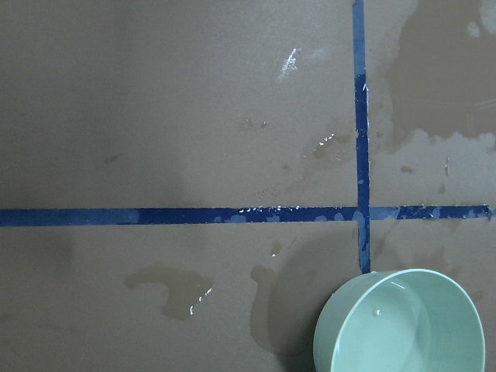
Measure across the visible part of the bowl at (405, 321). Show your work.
True span: about 11.0 cm
Edges: (318, 320), (480, 320)
Span in pixels = 480 - 318 = 162 px
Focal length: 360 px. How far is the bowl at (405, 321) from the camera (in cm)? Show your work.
Depth = focal length * true span / span in pixels = 360 * 11.0 / 162 = 24.4 cm
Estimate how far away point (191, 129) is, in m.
0.231
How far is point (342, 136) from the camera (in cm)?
26.4
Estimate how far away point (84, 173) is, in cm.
21.1
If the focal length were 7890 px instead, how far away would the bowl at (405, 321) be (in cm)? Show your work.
Depth = focal length * true span / span in pixels = 7890 * 11.0 / 162 = 535.7 cm
